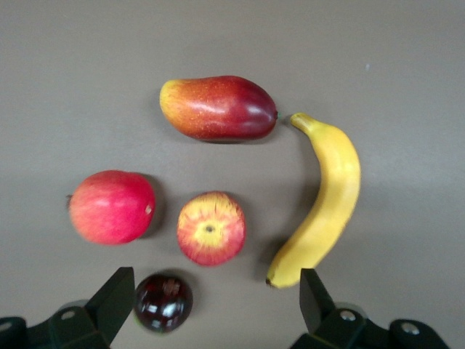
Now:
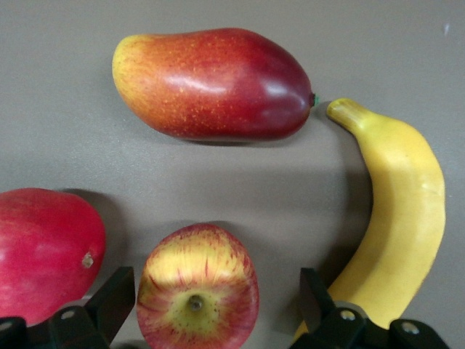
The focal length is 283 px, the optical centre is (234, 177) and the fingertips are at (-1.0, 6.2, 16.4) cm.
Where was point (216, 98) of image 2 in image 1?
[219, 116]
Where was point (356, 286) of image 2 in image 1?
[307, 227]
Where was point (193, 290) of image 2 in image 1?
[208, 221]
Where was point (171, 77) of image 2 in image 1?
[195, 105]
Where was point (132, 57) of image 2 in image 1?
[172, 94]
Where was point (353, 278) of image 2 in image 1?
[305, 223]
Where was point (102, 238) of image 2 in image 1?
[153, 199]
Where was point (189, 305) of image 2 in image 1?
[206, 229]
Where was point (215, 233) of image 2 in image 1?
[220, 193]
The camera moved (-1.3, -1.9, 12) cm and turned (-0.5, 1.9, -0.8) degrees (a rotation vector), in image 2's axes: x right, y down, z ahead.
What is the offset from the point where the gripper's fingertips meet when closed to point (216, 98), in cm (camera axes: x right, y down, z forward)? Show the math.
In image 1: (219, 116)
Lens distortion: small
Corrected for the turn = (219, 116) rotated by (0.5, -1.9, 0.8) degrees = (210, 113)
Parallax in y = 113 - 98 = 15 px
Pixels from centre = 113 - 177 = -64 px
Depth = (focal length · move down - pixels from centre · move ahead) / parallax = (283 · (-1.9) - (-64) · 12) / 15 = (-537.7 - (-768)) / 15 = 230.3 / 15 = 15.4 cm
Right of the camera = (x - centre x) · depth / focal length = (216 - 234) · 15.4 / 283 = -1.0 cm
Down from the camera = (y - centre y) · depth / focal length = (98 - 177) · 15.4 / 283 = -4.3 cm
Offset = (right, down, depth) - fingertips = (-1.0, -4.3, 15.4) - (-1.0, 6.2, 16.4) = (0.0, -10.5, -1.0) cm
Between the fingers? no
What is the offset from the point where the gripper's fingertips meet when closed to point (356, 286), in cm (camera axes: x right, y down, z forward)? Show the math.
In image 1: (307, 227)
Lens distortion: small
Corrected for the turn = (307, 227) rotated by (0.5, -1.9, 0.8) degrees = (296, 225)
Parallax in y = 225 - 286 = -61 px
Pixels from centre = 225 - 177 = 48 px
Depth = (focal length · move down - pixels from centre · move ahead) / parallax = (283 · (-1.9) - 48 · 12) / (-61) = (-537.7 - 576) / (-61) = -1113.7 / (-61) = 18.3 cm
Right of the camera = (x - centre x) · depth / focal length = (356 - 234) · 18.3 / 283 = 7.9 cm
Down from the camera = (y - centre y) · depth / focal length = (286 - 177) · 18.3 / 283 = 7.0 cm
Offset = (right, down, depth) - fingertips = (7.9, 7.0, 18.3) - (-1.0, 6.2, 16.4) = (8.9, 0.8, 1.9) cm
Between the fingers? no
